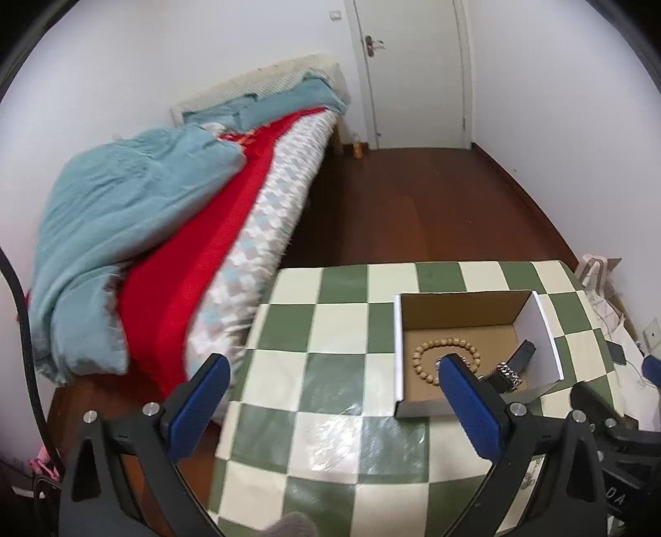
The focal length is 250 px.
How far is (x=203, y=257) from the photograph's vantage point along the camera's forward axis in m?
0.433

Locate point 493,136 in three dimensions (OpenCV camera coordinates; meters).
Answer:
(1.217, -1.097, 1.403)

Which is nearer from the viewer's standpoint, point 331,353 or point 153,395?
point 331,353

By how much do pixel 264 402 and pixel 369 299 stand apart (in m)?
0.205

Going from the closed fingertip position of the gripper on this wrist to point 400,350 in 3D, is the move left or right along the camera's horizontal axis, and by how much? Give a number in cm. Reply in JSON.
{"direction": "right", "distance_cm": 6.4}

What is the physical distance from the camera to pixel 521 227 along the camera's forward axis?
1.077 metres

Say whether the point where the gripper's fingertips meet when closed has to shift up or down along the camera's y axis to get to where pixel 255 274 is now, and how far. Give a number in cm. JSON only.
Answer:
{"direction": "up", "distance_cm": 4.6}

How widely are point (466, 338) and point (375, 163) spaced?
5.922 ft

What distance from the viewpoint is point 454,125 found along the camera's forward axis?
1726 millimetres

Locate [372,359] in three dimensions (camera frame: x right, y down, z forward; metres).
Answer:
(0.049, 0.099, 0.304)

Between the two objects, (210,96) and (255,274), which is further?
(210,96)

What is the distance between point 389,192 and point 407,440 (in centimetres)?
144.6

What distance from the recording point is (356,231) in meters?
1.228

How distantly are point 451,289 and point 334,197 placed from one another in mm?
1279

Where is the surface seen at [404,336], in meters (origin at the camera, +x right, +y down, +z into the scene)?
(0.093, 0.073, 0.315)

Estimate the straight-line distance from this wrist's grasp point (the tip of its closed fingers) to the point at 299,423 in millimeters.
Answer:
189

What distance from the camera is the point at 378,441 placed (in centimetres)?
23.3

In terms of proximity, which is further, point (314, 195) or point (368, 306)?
point (314, 195)

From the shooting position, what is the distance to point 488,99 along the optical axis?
4.170 feet

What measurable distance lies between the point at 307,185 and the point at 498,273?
0.623 metres

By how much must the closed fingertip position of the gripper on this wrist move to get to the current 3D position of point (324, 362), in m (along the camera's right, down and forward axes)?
(-0.011, 0.070, 0.181)

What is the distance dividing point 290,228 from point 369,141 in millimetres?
1803

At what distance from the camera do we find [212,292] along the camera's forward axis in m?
0.394

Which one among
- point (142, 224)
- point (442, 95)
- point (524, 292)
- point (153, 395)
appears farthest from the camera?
point (442, 95)

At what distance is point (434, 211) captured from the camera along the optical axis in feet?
4.129

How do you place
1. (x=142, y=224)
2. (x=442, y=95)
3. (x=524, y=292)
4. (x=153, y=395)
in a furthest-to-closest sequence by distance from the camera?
1. (x=442, y=95)
2. (x=142, y=224)
3. (x=153, y=395)
4. (x=524, y=292)

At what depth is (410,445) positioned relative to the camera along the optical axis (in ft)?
0.729
